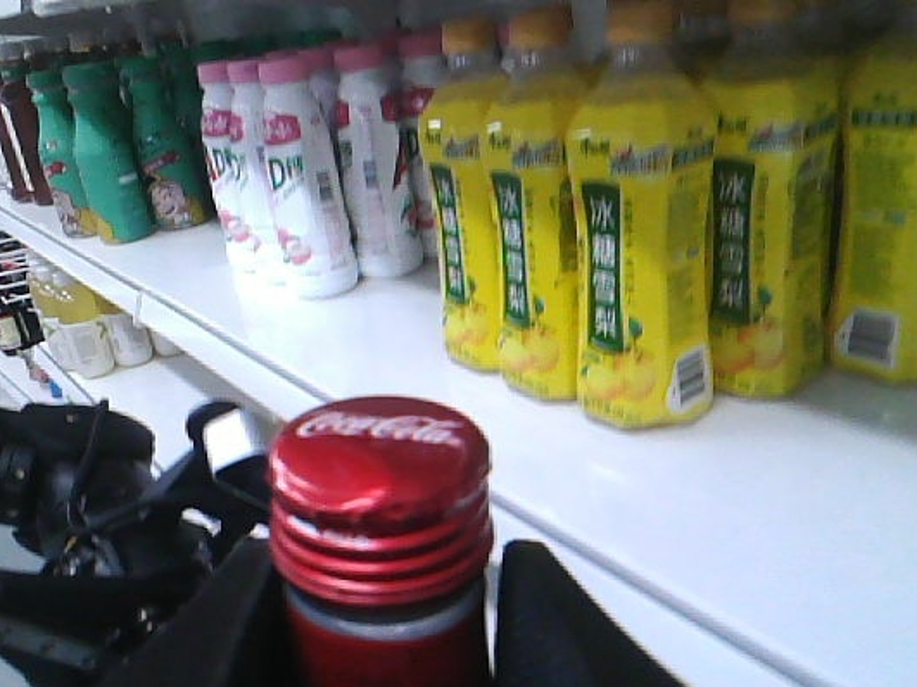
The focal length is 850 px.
(1) What's the grasp width for the cap at (382, 518)? Reply in plain English.
Solution: Somewhere near 2.4 centimetres.
(2) From where this photo was taken, how far away is the cap at (382, 518)? Reply in plain English.
Solution: The cap at (382, 518) sits about 9.1 centimetres away.
